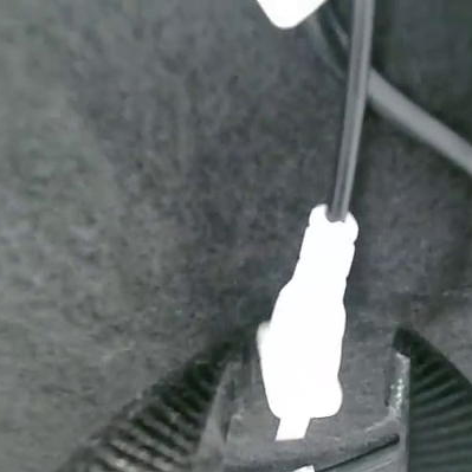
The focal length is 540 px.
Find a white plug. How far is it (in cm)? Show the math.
Pixel: (301, 340)
Endpoints: (271, 319), (344, 326)
Apparent span = sqrt((344 - 271)^2 + (326 - 319)^2) = 73 px
Real span: about 1.6 cm
Depth = focal length * real span / apparent span = 540 * 1.6 / 73 = 11.8 cm
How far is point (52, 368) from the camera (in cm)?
11.7
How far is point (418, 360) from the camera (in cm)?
11.2
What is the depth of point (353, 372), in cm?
13.3
